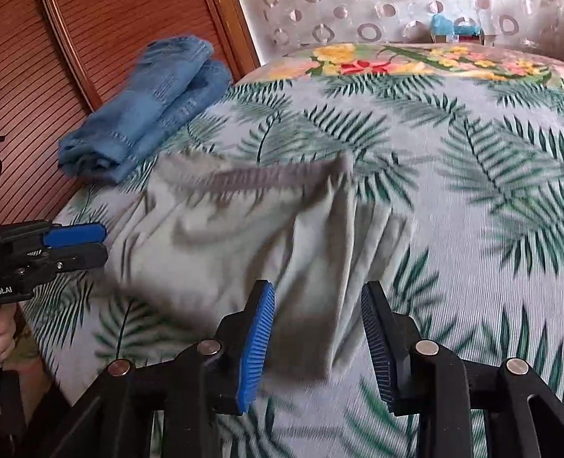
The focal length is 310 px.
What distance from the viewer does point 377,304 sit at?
100 mm

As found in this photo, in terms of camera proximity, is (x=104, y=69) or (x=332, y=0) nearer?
(x=104, y=69)

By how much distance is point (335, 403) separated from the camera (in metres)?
0.140

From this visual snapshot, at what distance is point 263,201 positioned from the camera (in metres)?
0.216

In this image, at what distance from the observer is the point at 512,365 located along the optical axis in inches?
2.40

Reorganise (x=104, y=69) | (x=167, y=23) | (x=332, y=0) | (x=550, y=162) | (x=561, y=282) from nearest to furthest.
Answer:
(x=561, y=282)
(x=550, y=162)
(x=104, y=69)
(x=167, y=23)
(x=332, y=0)

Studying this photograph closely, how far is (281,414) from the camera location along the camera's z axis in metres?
0.144

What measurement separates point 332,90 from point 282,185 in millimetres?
220

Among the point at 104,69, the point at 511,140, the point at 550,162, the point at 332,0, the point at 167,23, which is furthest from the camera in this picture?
the point at 332,0

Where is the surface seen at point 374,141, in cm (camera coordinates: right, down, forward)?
(8.5, -8.1, 27.1)

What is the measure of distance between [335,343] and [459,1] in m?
2.086

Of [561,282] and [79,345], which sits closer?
[561,282]

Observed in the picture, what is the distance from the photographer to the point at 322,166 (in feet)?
0.695

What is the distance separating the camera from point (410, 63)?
0.983 m

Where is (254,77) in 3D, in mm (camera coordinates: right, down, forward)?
(-130, -633, 1205)

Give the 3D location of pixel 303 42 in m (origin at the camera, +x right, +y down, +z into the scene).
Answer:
(0.128, -1.371, 1.995)

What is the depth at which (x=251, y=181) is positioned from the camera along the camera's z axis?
22.9 centimetres

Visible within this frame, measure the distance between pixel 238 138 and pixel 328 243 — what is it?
21.7 cm

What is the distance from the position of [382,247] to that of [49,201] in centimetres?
91.1

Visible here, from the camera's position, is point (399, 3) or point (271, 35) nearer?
point (399, 3)

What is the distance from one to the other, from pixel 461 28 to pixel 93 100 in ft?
6.296

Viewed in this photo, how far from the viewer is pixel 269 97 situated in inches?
16.21

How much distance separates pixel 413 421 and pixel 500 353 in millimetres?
57
